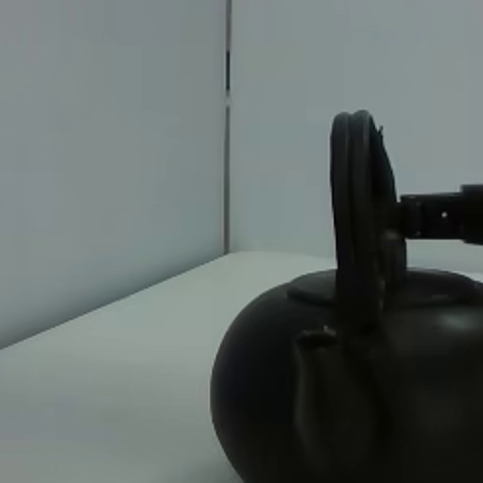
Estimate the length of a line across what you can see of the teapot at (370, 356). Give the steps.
Actual size: about 11.6 cm
Edge pixels: (234, 470), (467, 277)
Apparent size = sqrt((467 - 234)^2 + (470 - 277)^2) = 303 px
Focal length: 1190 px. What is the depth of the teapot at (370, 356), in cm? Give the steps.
Depth = focal length * actual size / apparent size = 1190 * 11.6 / 303 = 45.6 cm
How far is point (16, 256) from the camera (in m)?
0.739
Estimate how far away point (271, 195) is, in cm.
94.6
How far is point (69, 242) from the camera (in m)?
0.785
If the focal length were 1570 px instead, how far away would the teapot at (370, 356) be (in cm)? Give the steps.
Depth = focal length * actual size / apparent size = 1570 * 11.6 / 303 = 60.1 cm
